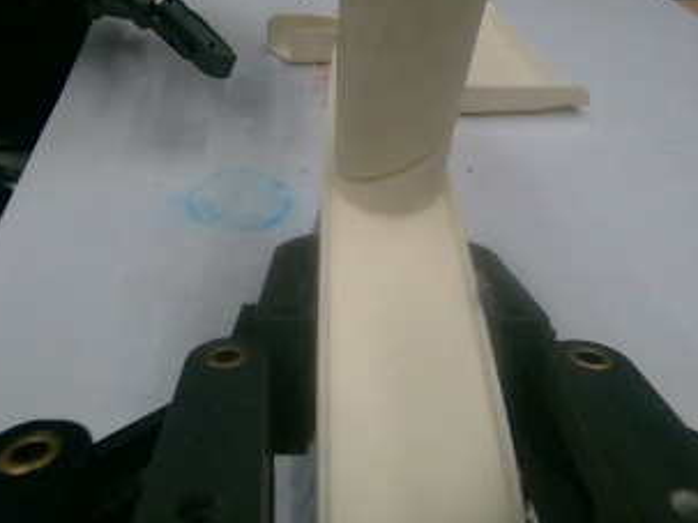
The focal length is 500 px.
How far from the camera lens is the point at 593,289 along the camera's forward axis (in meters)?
0.205

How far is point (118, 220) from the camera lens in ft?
0.721

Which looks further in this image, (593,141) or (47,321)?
(593,141)

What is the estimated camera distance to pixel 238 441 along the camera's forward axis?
0.056 m

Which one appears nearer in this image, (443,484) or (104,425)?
(443,484)

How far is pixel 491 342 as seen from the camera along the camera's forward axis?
8.1 cm

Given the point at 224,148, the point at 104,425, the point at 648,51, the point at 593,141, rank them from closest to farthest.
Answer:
the point at 104,425 < the point at 224,148 < the point at 593,141 < the point at 648,51

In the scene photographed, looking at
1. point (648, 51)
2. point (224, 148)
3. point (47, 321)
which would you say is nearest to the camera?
point (47, 321)

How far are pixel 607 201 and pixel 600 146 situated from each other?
0.166 feet

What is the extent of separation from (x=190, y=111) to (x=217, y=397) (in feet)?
0.840

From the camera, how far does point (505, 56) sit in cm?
35.4

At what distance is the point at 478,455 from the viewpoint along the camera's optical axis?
0.068m

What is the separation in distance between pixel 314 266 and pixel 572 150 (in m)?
0.230

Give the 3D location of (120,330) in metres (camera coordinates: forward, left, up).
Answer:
(0.179, 0.083, -0.025)

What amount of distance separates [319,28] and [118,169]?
161mm

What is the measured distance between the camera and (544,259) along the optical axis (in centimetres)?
21.6

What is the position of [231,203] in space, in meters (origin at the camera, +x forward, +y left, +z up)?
(0.231, 0.054, 0.027)

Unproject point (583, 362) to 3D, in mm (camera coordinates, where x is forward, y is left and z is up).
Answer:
(72, -33, -14)

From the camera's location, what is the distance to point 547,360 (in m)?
0.072

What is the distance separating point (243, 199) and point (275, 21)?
0.525ft

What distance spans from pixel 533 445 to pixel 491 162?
21.2 cm

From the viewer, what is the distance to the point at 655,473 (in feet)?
0.171

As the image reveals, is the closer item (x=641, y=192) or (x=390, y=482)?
(x=390, y=482)
